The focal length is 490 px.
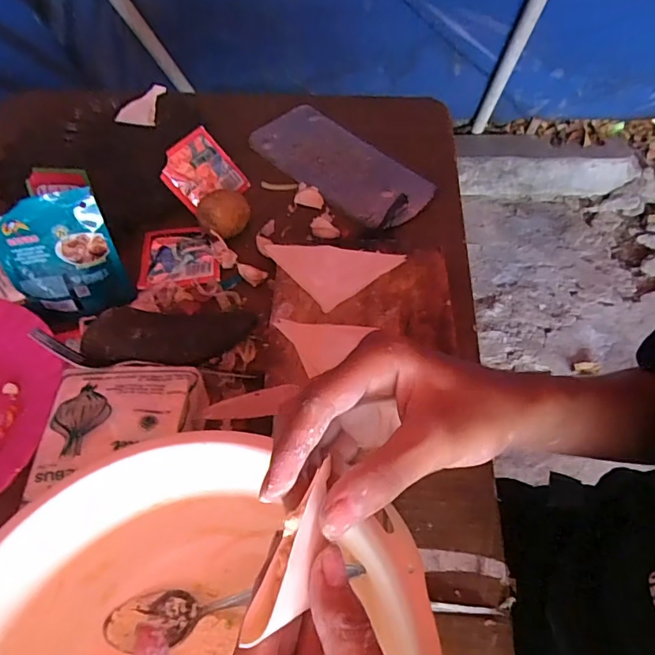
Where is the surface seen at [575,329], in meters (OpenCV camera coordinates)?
(0.714, 0.007, 1.363)

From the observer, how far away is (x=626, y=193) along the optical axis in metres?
1.642

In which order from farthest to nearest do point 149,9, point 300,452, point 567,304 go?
point 567,304, point 149,9, point 300,452

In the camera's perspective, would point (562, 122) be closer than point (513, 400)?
No

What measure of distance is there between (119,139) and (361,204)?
332 millimetres

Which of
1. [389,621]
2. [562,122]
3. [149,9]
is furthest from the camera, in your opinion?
[562,122]

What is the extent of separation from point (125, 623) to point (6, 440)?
17.5 centimetres

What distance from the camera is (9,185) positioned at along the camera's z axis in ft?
1.817

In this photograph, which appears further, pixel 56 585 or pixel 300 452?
pixel 56 585

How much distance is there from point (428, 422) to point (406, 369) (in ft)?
0.095

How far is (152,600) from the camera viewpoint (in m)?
0.330

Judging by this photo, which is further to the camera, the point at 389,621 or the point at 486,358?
the point at 486,358

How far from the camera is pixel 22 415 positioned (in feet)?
1.336

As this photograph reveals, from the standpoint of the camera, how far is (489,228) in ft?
5.385

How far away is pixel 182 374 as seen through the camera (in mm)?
385

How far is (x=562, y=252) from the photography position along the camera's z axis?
1558 mm

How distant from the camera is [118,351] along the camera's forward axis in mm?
404

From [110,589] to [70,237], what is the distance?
27.3cm

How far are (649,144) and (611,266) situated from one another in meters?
0.514

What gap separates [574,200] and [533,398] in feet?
5.675

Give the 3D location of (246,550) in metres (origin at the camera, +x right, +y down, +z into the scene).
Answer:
(-0.056, 0.157, 0.344)

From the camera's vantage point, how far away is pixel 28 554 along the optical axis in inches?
10.67

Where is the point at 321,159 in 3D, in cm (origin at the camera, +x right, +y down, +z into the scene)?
(-0.5, -20.1, 59.2)
